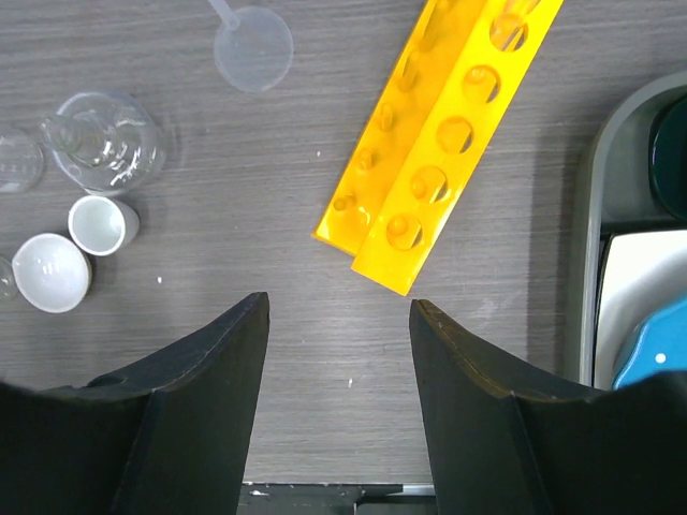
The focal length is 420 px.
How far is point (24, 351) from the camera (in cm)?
37.4
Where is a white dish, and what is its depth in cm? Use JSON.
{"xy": [50, 268], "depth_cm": 34.7}
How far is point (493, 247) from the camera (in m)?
0.340
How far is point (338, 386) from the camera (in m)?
0.363
